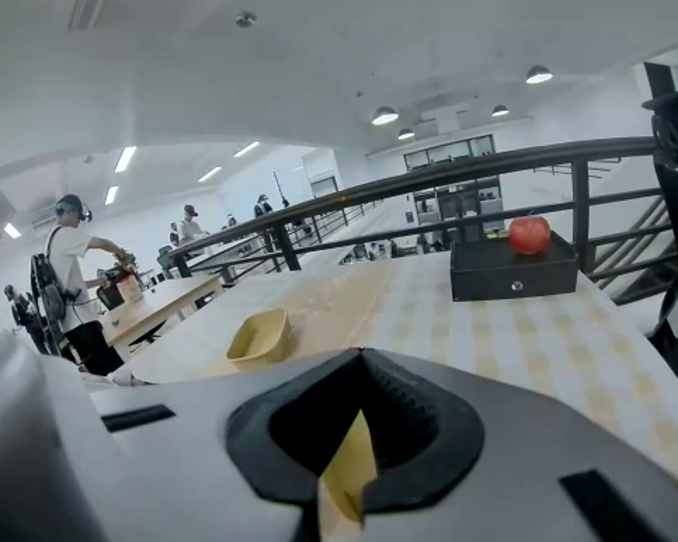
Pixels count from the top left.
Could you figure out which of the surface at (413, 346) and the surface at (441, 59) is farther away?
The surface at (441, 59)
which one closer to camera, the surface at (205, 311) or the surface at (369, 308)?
The surface at (369, 308)
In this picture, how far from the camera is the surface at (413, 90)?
About 3.864 m
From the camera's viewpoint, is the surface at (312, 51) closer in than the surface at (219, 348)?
No
